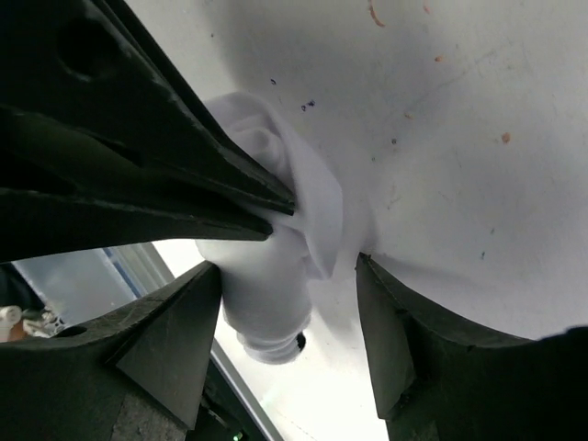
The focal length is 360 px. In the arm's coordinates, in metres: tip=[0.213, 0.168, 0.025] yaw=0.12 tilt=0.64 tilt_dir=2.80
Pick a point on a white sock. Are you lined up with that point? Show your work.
White sock: pixel (268, 299)
Going straight down, the gripper lands at: (288, 263)
Gap right in the image ~ 0.001 m
Gap up in the image ~ -0.007 m
Image right, in the arm's axes = (cos(yaw), sin(yaw)) = (cos(0.12), sin(0.12)) = (0.993, 0.120)
Image up, in the arm's axes = (-sin(yaw), cos(yaw)) = (-0.120, 0.993)
Move = gap right * image right + gap up * image up = 0.001 * (0.993, 0.120) + (-0.007) * (-0.120, 0.993) = (0.002, -0.007) m
Target = tip + move = (0.213, 0.168) + (0.002, -0.007) = (0.215, 0.161) m
Distance to move = sqrt(0.002**2 + (-0.007)**2) = 0.007 m
Lined up (within 0.02 m)? 0.007 < 0.02, so yes
